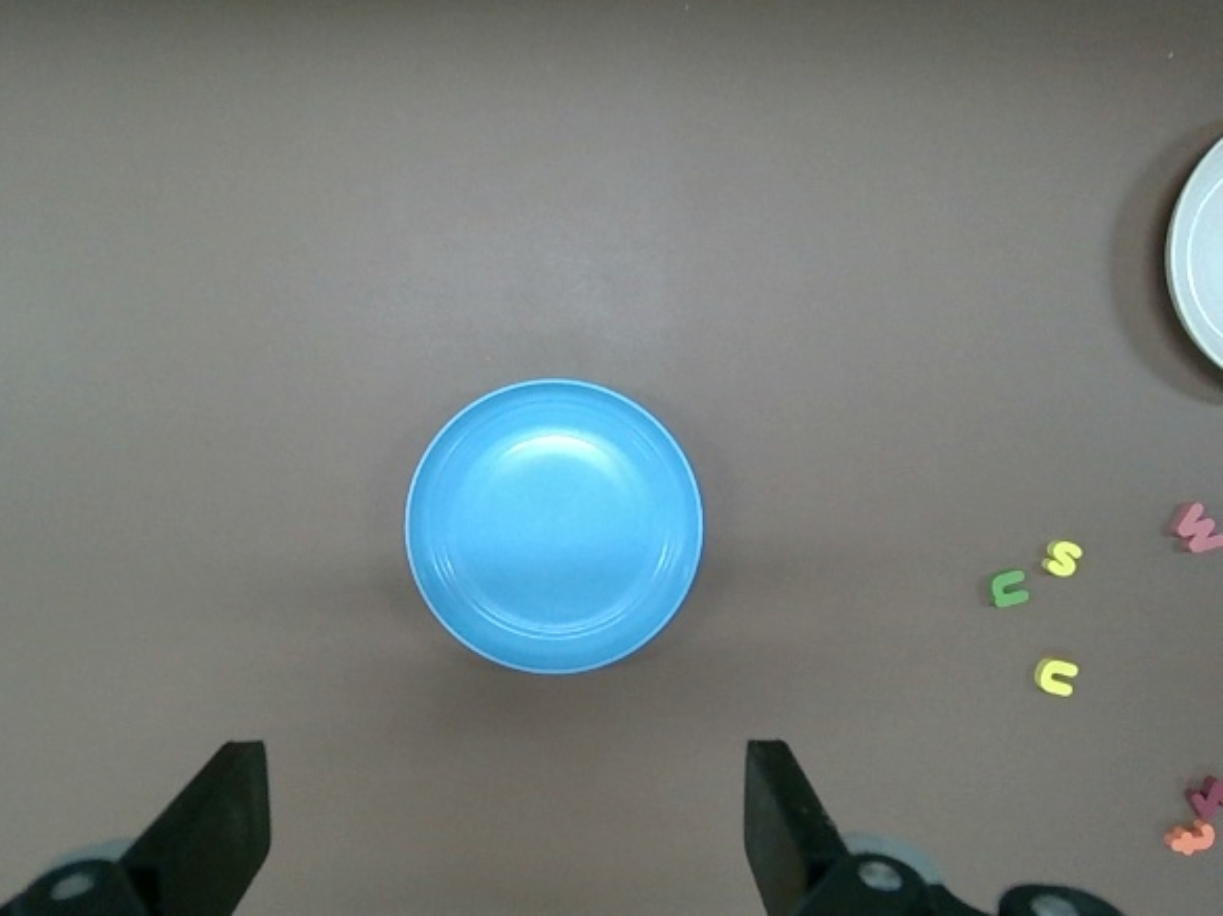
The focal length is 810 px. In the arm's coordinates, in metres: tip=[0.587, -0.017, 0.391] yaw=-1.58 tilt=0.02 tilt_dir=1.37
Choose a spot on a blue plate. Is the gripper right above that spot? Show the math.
Blue plate: at (557, 505)
Going straight down, the gripper lands at: (555, 495)
Offset right in the image ≈ 0.001 m
Offset up in the image ≈ -0.007 m
Image right, in the arm's axes = (cos(yaw), sin(yaw)) = (cos(-1.58), sin(-1.58)) = (-0.009, -1.000)
Image up, in the arm's axes = (-sin(yaw), cos(yaw)) = (1.000, -0.009)
Move = offset right × image right + offset up × image up = 0.001 × (-0.009, -1.000) + (-0.007) × (1.000, -0.009) = (-0.007, -0.001) m
Target = tip + move = (0.587, -0.017) + (-0.007, -0.001) = (0.580, -0.018) m
Length of the move = √((-0.007)² + (-0.001)²) = 0.007 m
Lined up (within 0.02 m)? 0.007 < 0.02, so yes
